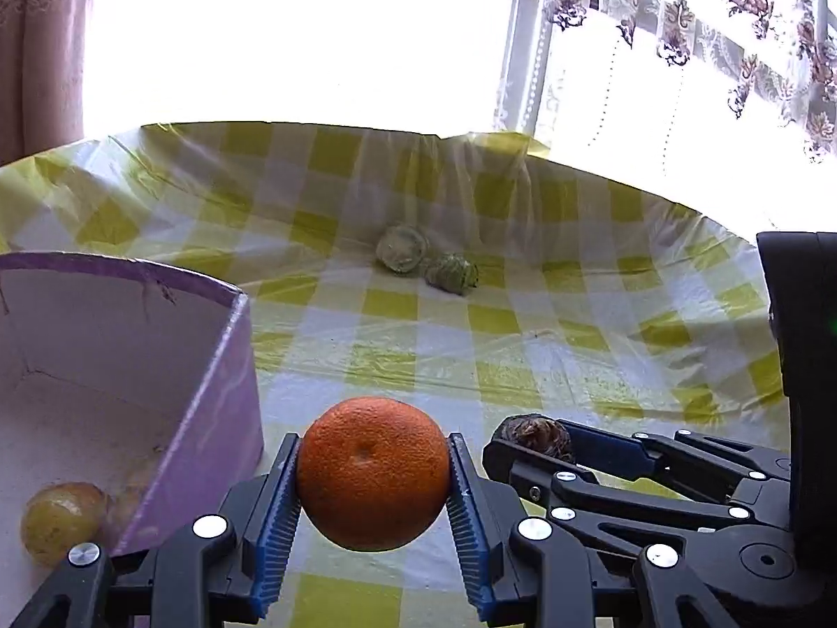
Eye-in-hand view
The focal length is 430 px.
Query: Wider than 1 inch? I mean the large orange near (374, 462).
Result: Yes.
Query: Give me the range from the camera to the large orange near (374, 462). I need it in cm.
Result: ~9.8 centimeters.
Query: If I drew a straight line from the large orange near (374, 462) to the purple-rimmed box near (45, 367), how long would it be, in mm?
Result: ~342 millimeters.
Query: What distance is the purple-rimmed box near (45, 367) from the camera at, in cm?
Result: ~29.0 centimeters.
